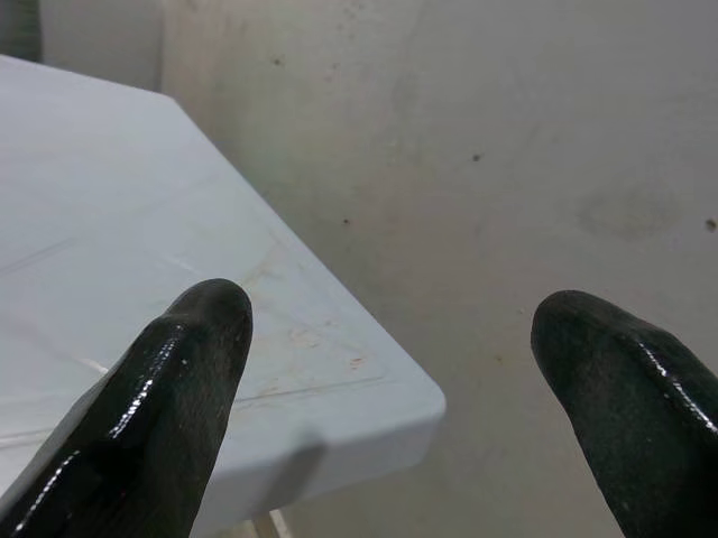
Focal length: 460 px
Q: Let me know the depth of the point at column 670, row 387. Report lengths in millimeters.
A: 66 mm
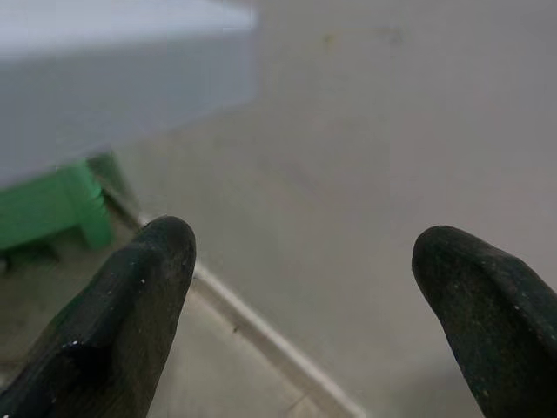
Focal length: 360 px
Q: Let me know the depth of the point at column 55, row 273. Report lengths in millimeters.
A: 856 mm
